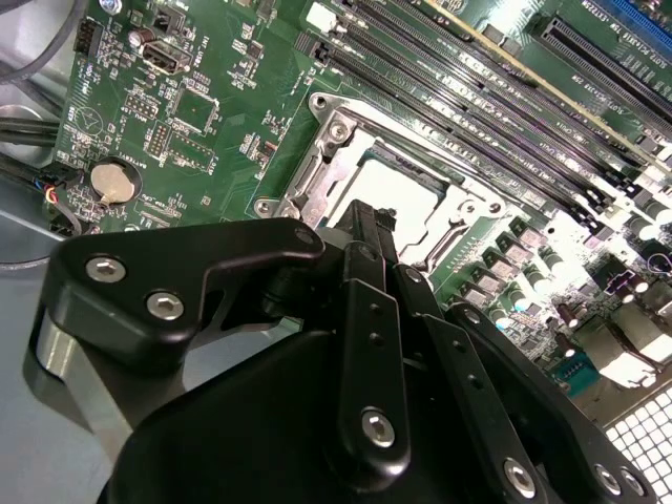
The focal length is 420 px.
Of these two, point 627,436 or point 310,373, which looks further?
point 627,436

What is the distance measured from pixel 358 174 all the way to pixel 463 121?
0.161 feet

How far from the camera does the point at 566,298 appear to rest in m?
0.220

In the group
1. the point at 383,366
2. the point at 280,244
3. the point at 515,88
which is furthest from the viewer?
the point at 515,88

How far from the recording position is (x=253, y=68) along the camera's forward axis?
6.61 inches

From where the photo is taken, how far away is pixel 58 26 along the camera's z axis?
0.175 m

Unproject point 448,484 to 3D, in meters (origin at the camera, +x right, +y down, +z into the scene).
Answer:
(0.019, 0.038, 0.067)

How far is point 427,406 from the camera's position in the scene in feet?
0.270

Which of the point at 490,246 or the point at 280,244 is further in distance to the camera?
the point at 490,246

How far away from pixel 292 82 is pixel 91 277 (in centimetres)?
12.7

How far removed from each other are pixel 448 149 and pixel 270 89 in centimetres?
8.0

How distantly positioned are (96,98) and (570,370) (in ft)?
0.928

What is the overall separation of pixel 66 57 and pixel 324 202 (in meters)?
0.130

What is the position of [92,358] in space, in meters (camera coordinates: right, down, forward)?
(-0.040, 0.018, 0.068)

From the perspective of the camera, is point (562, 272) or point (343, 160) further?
point (562, 272)

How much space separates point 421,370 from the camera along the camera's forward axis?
0.300ft

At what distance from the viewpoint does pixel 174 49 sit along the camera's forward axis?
6.40 inches

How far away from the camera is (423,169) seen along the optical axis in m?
0.182

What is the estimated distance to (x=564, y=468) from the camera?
0.081m

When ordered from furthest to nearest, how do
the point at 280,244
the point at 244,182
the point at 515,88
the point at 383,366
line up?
the point at 244,182 → the point at 515,88 → the point at 280,244 → the point at 383,366

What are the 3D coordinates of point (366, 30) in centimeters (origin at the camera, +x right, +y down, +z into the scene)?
(1.2, -8.2, 15.5)

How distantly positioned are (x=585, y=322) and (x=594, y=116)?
11.6cm

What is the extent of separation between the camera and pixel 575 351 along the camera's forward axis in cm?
23.6
